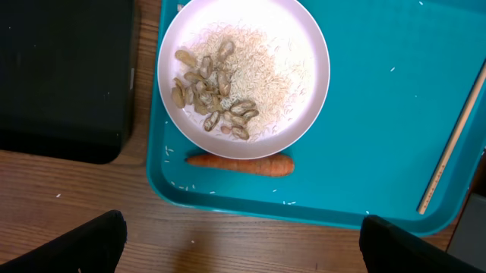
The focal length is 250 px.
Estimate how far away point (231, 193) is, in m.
0.319
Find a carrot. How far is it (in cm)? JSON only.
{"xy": [274, 166], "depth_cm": 28.9}
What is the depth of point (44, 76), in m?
0.272
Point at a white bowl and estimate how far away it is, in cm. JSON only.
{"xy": [291, 22], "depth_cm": 26.8}
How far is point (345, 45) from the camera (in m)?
0.283
